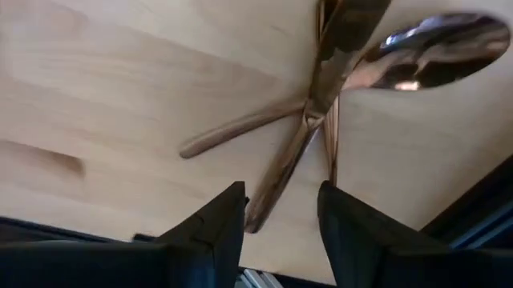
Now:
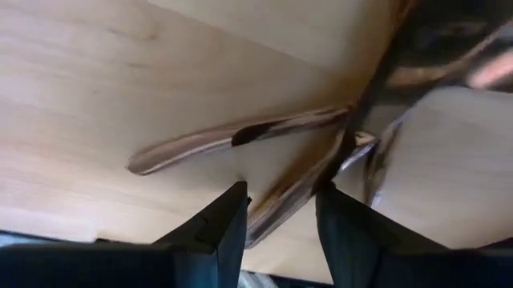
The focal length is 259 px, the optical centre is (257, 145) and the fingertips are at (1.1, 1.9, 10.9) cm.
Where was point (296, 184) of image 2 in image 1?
[283, 167]
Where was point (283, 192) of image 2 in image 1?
[276, 176]
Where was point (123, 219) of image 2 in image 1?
[161, 209]
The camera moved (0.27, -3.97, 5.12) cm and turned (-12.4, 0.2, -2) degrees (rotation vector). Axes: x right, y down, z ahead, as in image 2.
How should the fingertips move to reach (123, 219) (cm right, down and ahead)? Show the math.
In image 1: (161, 209)
Lens distortion: small
Without the rotation = (161, 209) rotated by (12.4, -0.2, 2) degrees = (161, 148)
Parallax in y = 148 - 219 = -71 px
Pixels from centre = 148 - 145 = 3 px
Depth = (focal length · move down - pixels from centre · move ahead) / parallax = (259 · (-3.97) - 3 · 5.12) / (-71) = (-1028.23 - 15.36) / (-71) = -1043.59 / (-71) = 14.7 cm
Right of the camera = (x - centre x) · depth / focal length = (123 - 257) · 14.7 / 259 = -7.6 cm
Down from the camera = (y - centre y) · depth / focal length = (219 - 145) · 14.7 / 259 = 4.2 cm
From the fingertips = (right, down, depth) - fingertips = (-7.6, 4.2, 14.7) - (1.1, 1.9, 10.9) = (-8.7, 2.3, 3.8) cm
Would closing now pinch that exact spot? no
